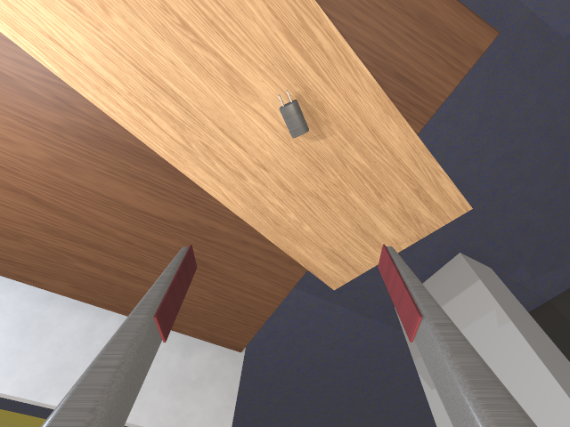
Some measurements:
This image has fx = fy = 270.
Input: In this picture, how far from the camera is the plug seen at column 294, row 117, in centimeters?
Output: 37.3 cm
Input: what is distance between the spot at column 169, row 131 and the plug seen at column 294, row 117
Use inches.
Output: 7.7 in
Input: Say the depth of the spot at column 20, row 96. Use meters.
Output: 0.395 m
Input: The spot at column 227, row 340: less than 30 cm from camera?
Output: no
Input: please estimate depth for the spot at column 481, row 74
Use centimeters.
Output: 98.6 cm
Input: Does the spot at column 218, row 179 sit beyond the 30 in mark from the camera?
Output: no
